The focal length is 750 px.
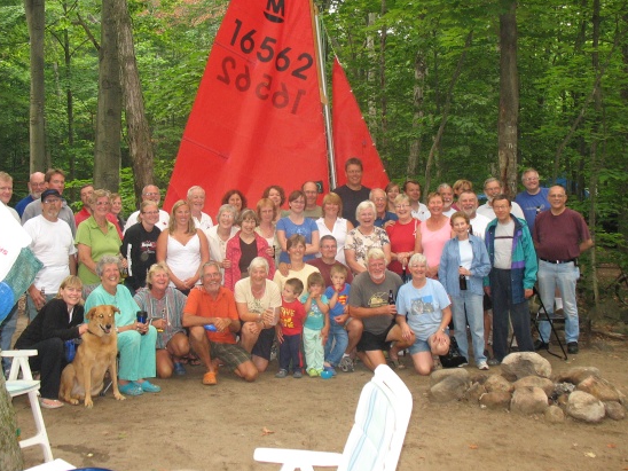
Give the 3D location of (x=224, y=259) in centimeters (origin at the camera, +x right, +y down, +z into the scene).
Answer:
(-80, 21, 664)

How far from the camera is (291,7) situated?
7652 millimetres

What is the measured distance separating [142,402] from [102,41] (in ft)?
24.2

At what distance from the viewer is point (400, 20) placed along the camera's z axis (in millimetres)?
10203

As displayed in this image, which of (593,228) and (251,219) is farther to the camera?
(593,228)

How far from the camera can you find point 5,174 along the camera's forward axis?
19.0 ft

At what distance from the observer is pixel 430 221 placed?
6860mm

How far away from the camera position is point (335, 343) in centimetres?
657

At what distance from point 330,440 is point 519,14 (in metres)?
5.13

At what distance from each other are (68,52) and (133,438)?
1799 centimetres

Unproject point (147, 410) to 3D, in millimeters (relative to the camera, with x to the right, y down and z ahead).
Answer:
(-1204, 1265, 5387)

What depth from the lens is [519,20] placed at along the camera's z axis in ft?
26.6

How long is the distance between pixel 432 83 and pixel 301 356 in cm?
675

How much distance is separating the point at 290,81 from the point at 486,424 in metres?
4.05

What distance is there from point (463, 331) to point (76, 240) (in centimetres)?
347

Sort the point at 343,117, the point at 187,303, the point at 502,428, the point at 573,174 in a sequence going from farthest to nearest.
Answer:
the point at 573,174, the point at 343,117, the point at 187,303, the point at 502,428

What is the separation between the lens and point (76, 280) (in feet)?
18.2

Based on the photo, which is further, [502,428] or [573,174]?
[573,174]

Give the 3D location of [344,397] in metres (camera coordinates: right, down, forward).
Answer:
(0.23, 1.24, 5.77)

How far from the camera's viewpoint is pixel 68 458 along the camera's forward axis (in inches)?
175

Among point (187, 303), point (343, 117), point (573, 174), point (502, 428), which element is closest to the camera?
point (502, 428)

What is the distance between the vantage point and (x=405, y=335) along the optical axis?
20.9 ft

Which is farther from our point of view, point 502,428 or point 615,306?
point 615,306
